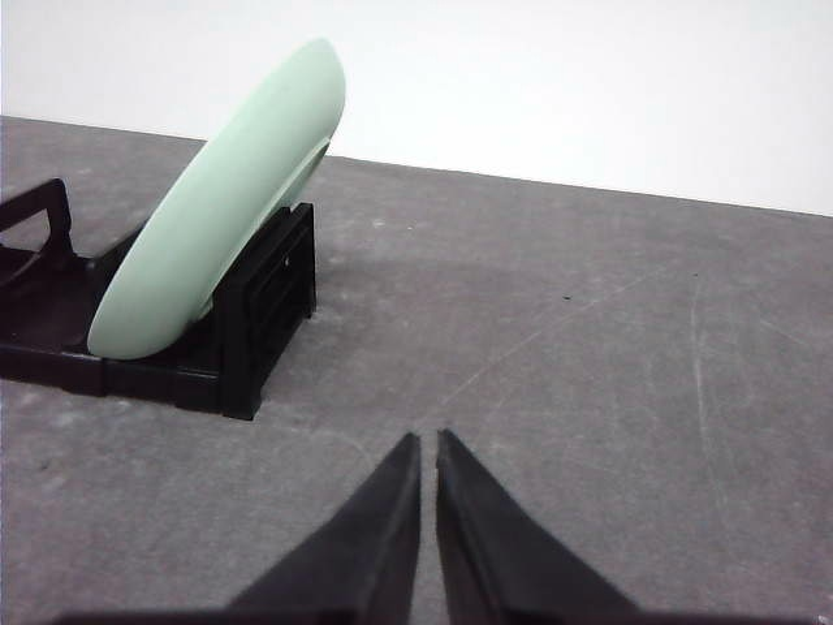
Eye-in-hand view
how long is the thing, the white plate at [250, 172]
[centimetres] It's 17 cm long.
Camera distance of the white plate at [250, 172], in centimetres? That's 23 cm.
